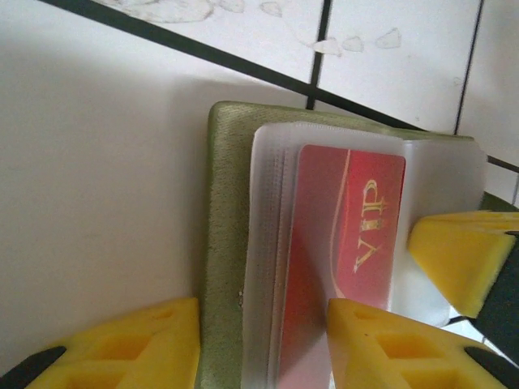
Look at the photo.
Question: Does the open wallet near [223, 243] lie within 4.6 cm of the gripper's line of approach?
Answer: Yes

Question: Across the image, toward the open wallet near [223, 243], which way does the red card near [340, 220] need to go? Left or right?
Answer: Left

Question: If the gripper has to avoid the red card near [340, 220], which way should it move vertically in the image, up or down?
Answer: Down

